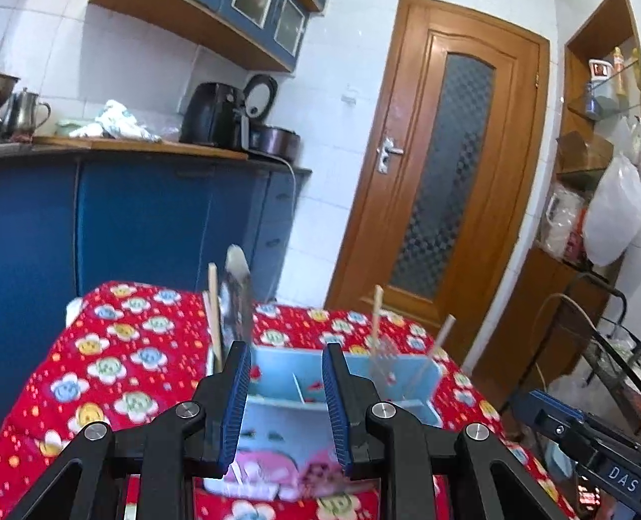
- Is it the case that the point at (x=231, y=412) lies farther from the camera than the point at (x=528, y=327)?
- no
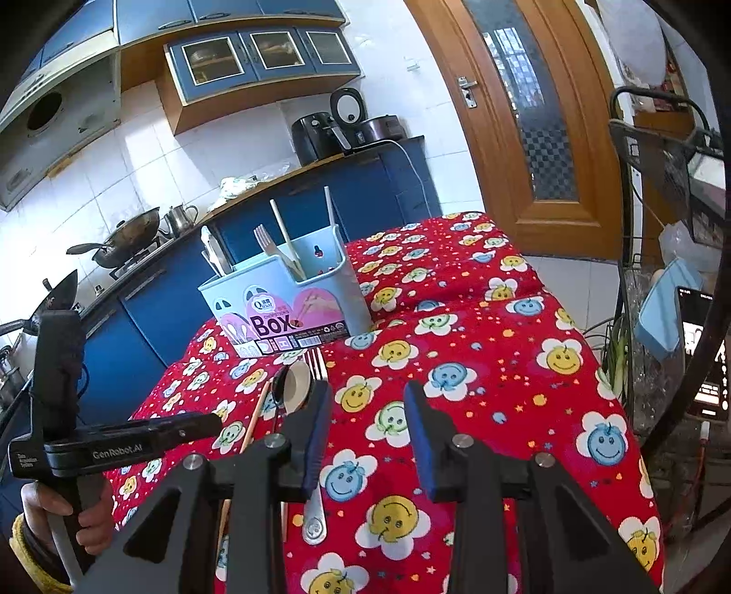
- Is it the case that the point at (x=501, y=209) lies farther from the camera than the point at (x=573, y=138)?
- yes
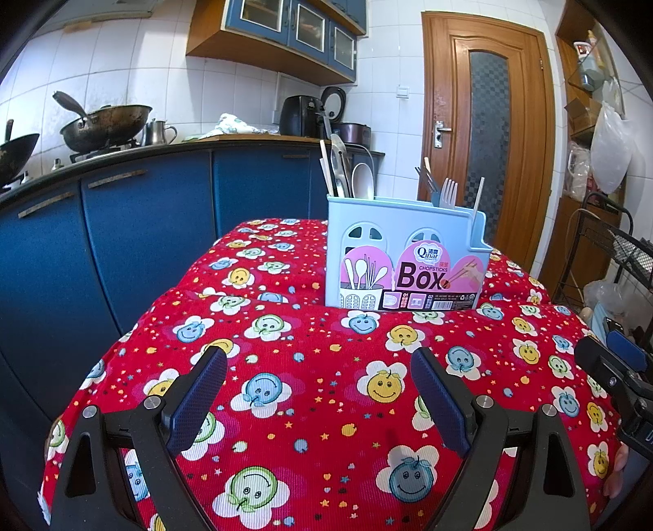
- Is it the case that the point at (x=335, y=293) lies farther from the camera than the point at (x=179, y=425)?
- yes
